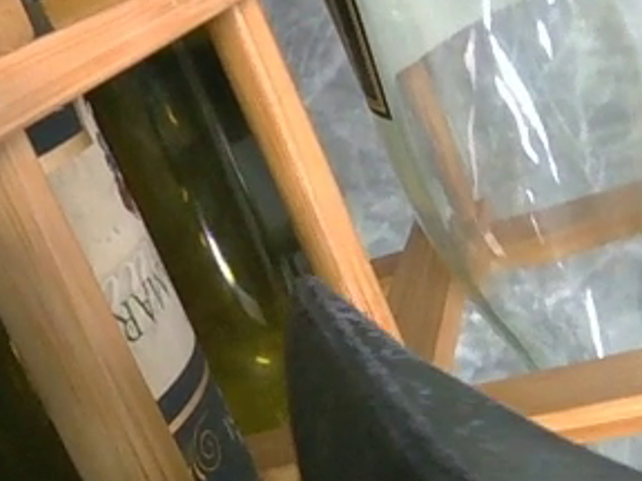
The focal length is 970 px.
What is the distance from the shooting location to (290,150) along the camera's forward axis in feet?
0.68

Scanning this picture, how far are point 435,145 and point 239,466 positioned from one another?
3.53 inches

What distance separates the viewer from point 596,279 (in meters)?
0.24

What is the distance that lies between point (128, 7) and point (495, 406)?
0.08 metres

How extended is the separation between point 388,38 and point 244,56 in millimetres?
40

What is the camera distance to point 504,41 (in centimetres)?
21.9

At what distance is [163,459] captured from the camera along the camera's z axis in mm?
122

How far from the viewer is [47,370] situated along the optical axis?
4.47 inches

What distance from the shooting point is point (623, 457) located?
0.31m

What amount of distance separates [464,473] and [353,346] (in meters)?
0.04

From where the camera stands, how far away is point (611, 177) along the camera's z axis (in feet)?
0.77

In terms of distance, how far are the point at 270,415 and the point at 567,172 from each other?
0.09 m

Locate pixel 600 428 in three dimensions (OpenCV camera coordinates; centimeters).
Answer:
(5.6, 3.8, 21.3)

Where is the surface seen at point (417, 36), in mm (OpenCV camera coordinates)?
(21, -46, 222)

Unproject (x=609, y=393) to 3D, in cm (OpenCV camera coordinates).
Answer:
(5.8, 3.1, 21.4)

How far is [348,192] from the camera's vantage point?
0.41m

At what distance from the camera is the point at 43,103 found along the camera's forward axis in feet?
0.36
